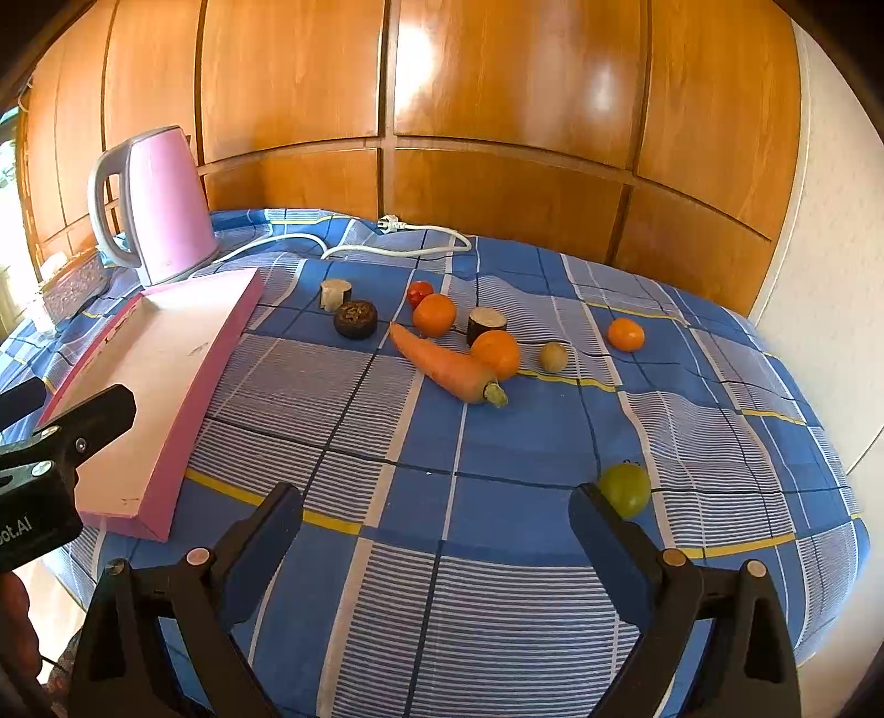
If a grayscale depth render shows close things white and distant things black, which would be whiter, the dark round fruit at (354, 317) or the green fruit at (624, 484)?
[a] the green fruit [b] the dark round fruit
[a]
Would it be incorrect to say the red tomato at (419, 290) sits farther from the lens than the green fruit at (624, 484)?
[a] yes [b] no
[b]
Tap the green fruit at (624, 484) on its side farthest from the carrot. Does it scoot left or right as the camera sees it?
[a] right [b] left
[b]
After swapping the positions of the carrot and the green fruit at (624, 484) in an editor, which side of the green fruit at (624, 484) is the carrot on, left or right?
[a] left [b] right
[b]
